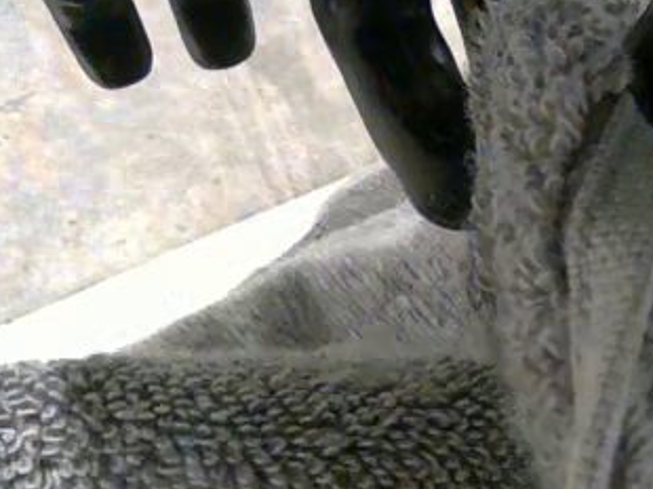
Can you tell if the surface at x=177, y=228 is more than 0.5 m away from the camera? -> yes
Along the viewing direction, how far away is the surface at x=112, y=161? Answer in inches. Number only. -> 26.0
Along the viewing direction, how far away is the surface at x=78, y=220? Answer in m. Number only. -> 0.660
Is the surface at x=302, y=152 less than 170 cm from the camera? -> yes
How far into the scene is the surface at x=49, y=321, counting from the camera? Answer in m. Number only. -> 0.611
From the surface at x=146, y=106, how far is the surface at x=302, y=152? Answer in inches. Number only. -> 4.8
